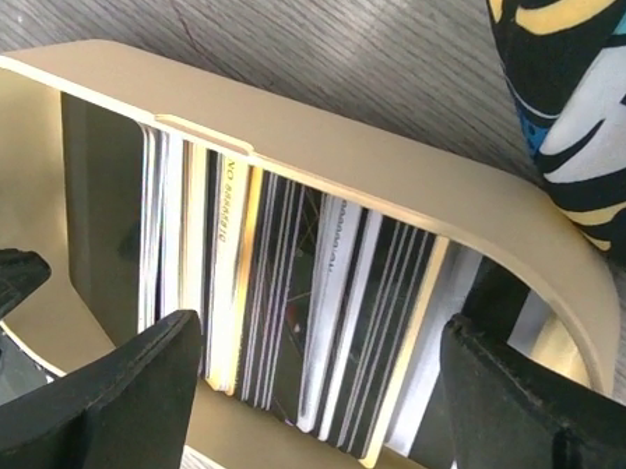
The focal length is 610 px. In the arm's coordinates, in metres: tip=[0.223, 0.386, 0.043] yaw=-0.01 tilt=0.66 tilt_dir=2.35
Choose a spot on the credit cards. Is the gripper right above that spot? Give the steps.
Credit cards: at (330, 288)
Going straight down, the gripper lands at: (329, 313)
Gap right in the picture ~ 0.000 m
Gap up in the picture ~ 0.008 m
Picture right, in the arm's axes = (cos(yaw), sin(yaw)) = (cos(-0.01), sin(-0.01)) = (1.000, -0.010)
Picture up, in the arm's axes = (-sin(yaw), cos(yaw)) = (0.010, 1.000)
Move = gap right * picture right + gap up * picture up = 0.000 * (1.000, -0.010) + 0.008 * (0.010, 1.000) = (0.000, 0.008) m
New position = tip + move = (0.223, 0.386) + (0.000, 0.008) = (0.223, 0.394) m
Distance to move = sqrt(0.000**2 + 0.008**2) = 0.008 m
Lined up (within 0.02 m)? 0.008 < 0.02, so yes
